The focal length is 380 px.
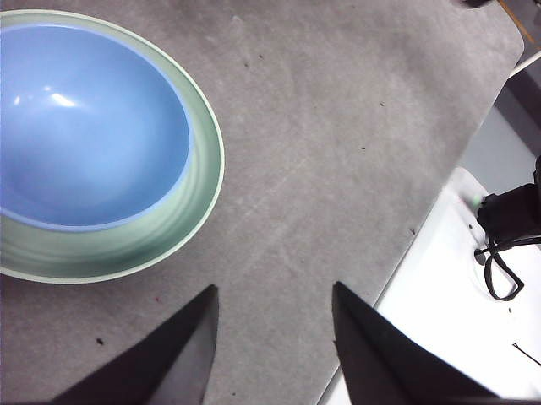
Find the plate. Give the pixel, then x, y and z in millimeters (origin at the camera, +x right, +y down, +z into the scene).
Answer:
(205, 189), at (-53, -10, 284)

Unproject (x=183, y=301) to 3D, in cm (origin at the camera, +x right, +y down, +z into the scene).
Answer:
(-6.8, 7.2, 28.0)

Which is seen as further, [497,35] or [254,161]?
[497,35]

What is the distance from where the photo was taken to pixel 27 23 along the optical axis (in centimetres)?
23.0

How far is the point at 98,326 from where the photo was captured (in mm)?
249

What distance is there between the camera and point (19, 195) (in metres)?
0.241

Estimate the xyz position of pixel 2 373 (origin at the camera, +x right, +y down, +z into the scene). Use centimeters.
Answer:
(-15.6, 9.7, 21.7)

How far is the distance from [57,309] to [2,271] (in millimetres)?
51

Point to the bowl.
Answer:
(84, 126)

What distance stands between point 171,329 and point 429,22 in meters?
0.662

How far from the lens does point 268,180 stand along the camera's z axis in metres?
0.354

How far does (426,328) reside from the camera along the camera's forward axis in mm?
387

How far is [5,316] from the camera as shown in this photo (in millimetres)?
227

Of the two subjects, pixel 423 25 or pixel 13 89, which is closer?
pixel 13 89

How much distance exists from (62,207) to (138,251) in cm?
5.5

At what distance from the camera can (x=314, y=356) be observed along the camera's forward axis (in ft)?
1.040

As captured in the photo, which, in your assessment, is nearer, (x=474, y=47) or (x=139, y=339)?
(x=139, y=339)

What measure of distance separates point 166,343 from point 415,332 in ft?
1.140

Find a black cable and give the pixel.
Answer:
[489,276]

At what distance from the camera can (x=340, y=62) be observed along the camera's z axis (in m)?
0.464
